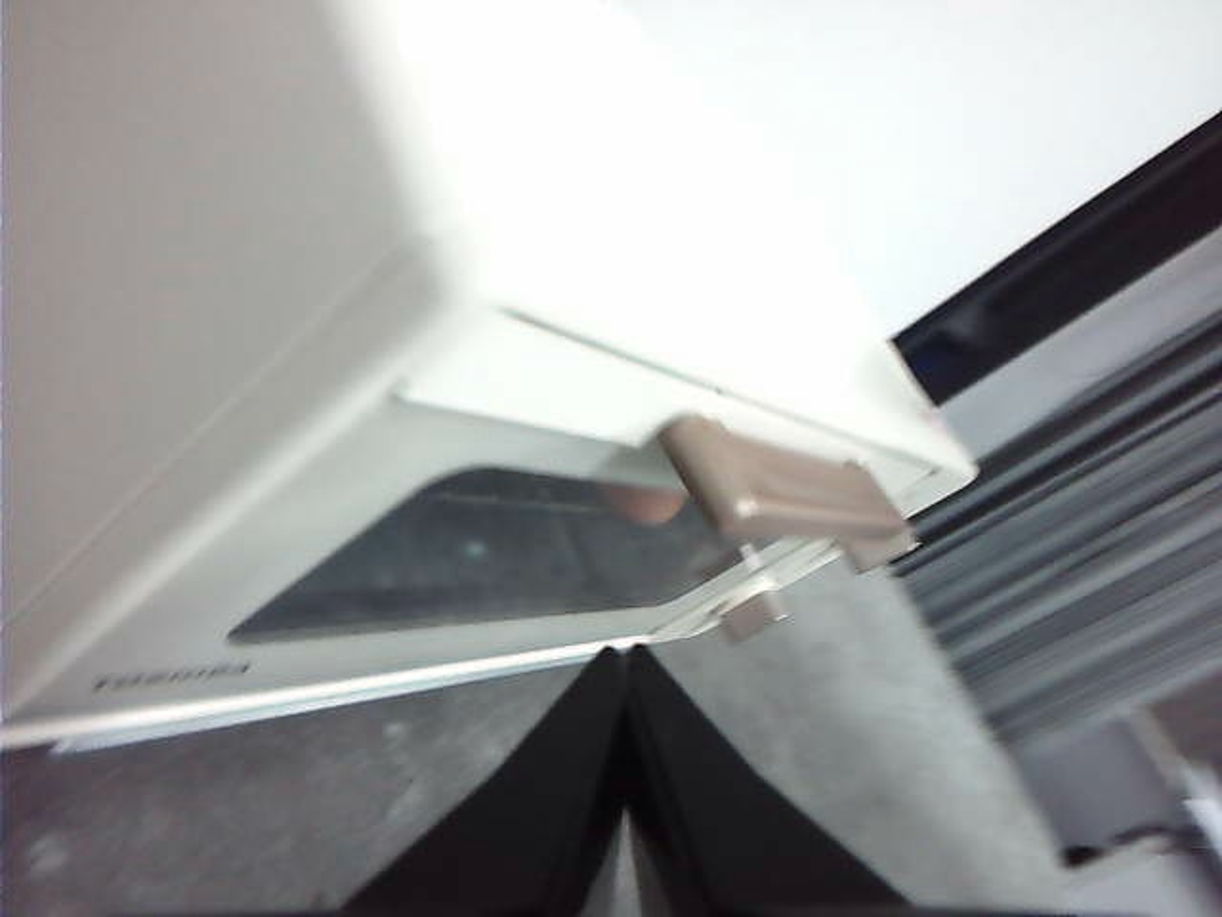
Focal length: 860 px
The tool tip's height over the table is 19.1 centimetres.
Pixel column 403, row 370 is 18.4 centimetres above the table.
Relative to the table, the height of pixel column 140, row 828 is 0.0 centimetres.
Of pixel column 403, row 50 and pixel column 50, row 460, pixel column 403, row 50 is higher.
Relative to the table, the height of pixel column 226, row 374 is 15.6 centimetres.
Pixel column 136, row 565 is 11.5 centimetres above the table.
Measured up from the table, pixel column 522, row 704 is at 0.0 centimetres.
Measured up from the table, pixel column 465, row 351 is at 19.2 centimetres.
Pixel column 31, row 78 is 12.5 centimetres above the table.
